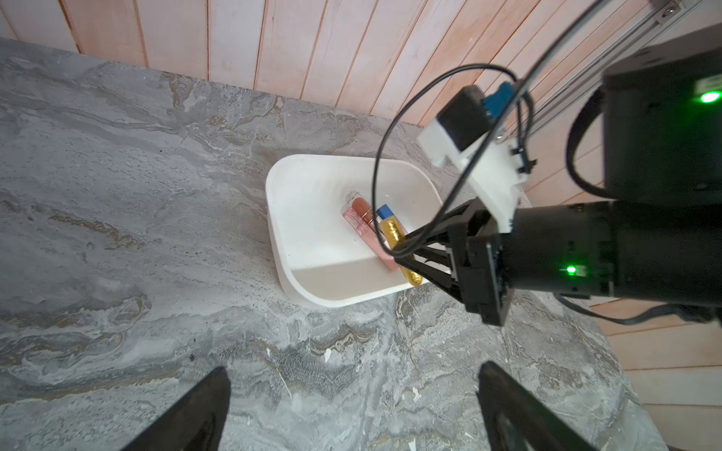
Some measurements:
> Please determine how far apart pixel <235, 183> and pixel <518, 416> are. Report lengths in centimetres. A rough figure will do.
I get 32cm.
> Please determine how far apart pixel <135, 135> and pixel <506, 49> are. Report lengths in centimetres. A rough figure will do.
I get 61cm.
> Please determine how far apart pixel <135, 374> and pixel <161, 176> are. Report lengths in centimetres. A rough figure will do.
I get 18cm.
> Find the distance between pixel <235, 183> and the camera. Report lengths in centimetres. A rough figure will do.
About 31cm from the camera.
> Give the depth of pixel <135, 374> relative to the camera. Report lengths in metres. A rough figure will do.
About 0.20m from the camera.
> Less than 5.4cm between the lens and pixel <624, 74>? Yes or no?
no
